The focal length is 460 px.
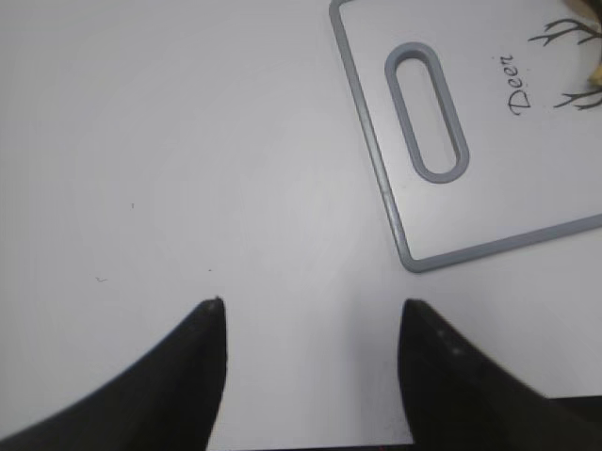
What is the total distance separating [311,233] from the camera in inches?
14.05

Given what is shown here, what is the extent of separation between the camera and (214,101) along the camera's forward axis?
1.268 feet

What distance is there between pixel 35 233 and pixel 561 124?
0.426m

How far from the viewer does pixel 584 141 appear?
32.6 cm

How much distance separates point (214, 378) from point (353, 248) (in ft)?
0.816

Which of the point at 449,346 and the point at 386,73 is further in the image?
the point at 386,73

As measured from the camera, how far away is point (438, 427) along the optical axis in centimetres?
9.1

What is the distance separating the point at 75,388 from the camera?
1.228 ft

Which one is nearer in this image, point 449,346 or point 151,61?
point 449,346

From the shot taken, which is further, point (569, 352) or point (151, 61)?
point (151, 61)

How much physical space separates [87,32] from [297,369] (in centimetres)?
34.7

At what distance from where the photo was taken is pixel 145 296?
37.5 centimetres

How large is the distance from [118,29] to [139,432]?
0.426 meters

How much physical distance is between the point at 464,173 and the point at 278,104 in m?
0.156

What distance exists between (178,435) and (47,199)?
1.245ft

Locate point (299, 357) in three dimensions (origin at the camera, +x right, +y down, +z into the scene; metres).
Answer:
(-0.001, 0.098, 0.346)

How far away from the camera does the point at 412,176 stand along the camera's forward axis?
346mm

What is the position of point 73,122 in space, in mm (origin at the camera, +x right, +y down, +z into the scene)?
(-199, -90, 409)

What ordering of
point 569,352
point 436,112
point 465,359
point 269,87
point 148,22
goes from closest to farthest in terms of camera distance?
point 465,359
point 569,352
point 436,112
point 269,87
point 148,22

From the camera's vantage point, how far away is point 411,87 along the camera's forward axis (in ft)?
1.168

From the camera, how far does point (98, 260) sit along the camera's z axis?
1.267 feet

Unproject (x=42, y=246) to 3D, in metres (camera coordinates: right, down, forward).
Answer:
(-0.219, 0.017, 0.398)

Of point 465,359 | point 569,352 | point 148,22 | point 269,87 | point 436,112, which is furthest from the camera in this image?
point 148,22
